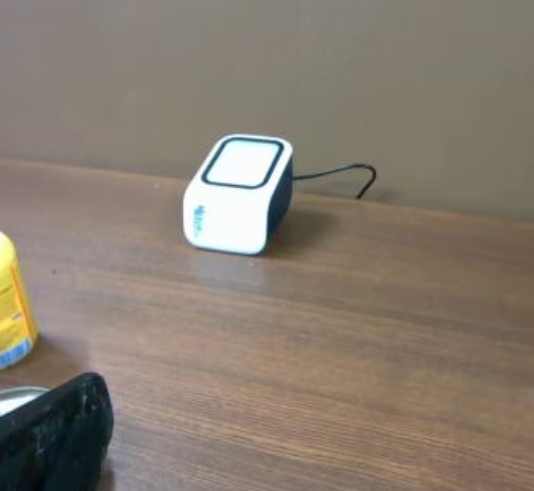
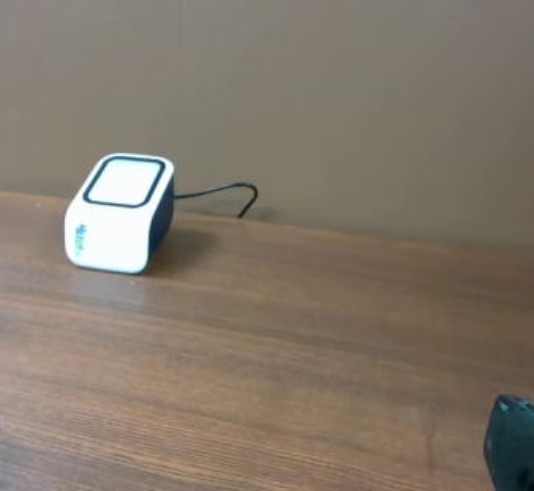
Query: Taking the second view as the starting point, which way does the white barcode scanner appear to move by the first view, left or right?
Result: right
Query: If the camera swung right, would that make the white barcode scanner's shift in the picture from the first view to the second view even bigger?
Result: yes
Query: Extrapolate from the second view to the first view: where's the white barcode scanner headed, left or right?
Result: right
